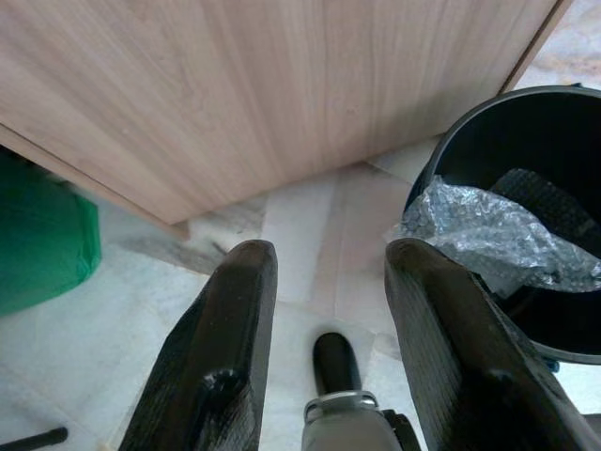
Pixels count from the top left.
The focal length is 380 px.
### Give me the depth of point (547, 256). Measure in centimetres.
39.3 cm.

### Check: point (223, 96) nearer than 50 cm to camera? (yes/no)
Yes.

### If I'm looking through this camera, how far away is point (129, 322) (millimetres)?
696 mm.

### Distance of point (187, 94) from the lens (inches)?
13.8 in.

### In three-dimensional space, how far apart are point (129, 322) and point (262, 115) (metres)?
0.498 m.

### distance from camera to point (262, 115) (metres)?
0.420 m.

